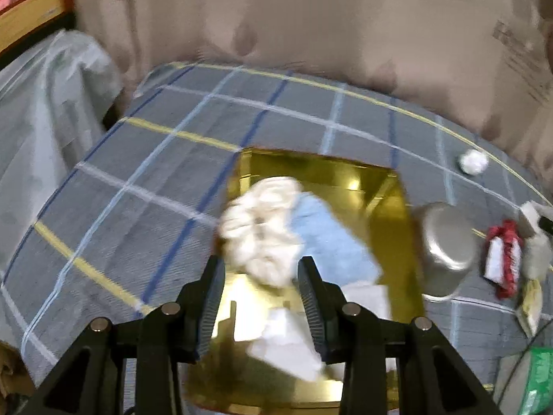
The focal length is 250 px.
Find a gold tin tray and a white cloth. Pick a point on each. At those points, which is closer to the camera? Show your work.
Gold tin tray: at (365, 195), depth ≈ 27.0 cm
White cloth: at (261, 245), depth ≈ 19.0 cm
Compare the depths: 19.0 < 27.0
Closer to the camera: white cloth
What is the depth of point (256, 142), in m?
0.320
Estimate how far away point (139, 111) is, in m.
0.361
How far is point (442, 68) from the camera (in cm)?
30.8
